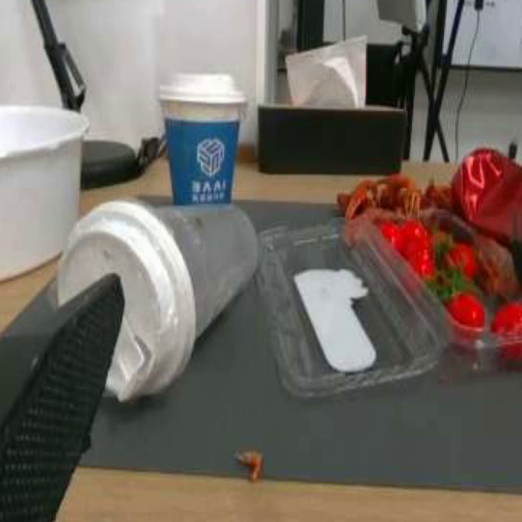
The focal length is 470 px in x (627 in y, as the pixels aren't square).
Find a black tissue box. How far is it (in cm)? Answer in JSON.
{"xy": [299, 138], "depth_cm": 71.5}
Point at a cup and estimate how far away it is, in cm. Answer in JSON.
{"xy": [204, 107], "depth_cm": 43.2}
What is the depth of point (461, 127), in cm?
268.3
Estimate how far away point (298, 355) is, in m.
0.324
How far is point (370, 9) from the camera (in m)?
2.393
